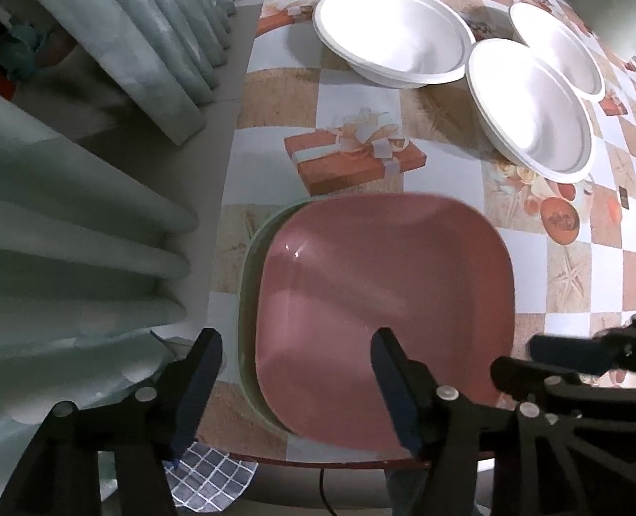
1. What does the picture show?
Black robot grippers reach toward a table with stacked square plates and white bowls on a patterned tablecloth, beside a pale curtain.
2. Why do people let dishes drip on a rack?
It lets the water drain off so the dishes can air-dry.
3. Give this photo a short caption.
Robot grippers at a table of dishes
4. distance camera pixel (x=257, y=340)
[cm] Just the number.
16.5
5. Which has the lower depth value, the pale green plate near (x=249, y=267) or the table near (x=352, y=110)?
pale green plate
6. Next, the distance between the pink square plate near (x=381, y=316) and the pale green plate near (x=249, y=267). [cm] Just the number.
8.7
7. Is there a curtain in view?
Yes, on the left side.
